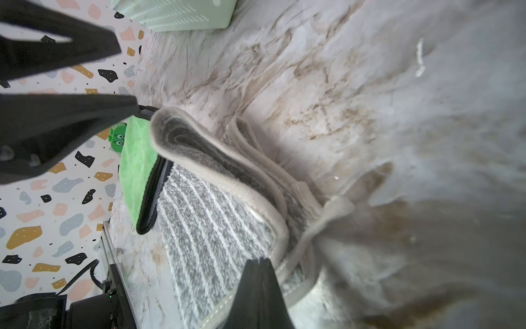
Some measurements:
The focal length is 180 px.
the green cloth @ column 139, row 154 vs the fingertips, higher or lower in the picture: higher
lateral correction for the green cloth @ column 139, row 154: left
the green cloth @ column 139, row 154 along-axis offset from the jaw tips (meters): 0.22
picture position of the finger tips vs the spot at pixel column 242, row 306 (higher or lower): higher
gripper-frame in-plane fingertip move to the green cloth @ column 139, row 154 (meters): left: 0.20, down: 0.04
